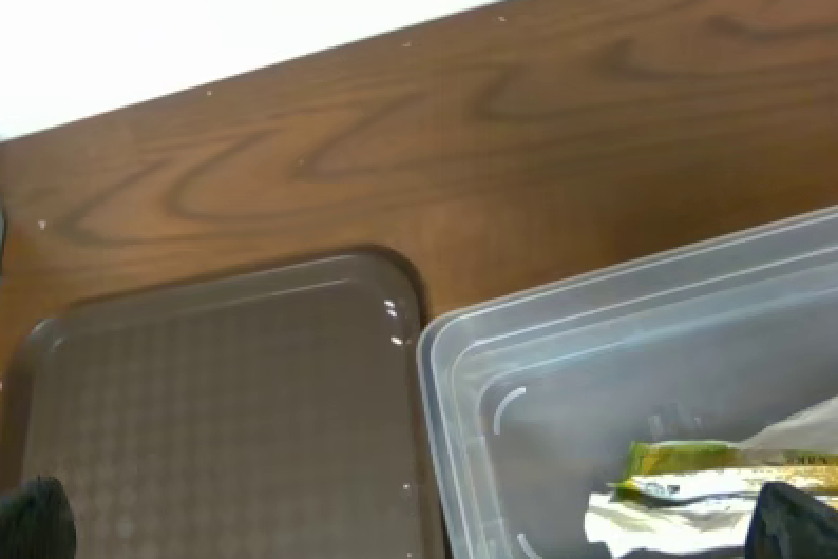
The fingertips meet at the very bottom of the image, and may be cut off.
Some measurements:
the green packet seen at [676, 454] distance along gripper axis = 20.4 cm.
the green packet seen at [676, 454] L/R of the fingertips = Right.
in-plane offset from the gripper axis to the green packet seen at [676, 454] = Right by 13.5 cm, down by 14.4 cm.
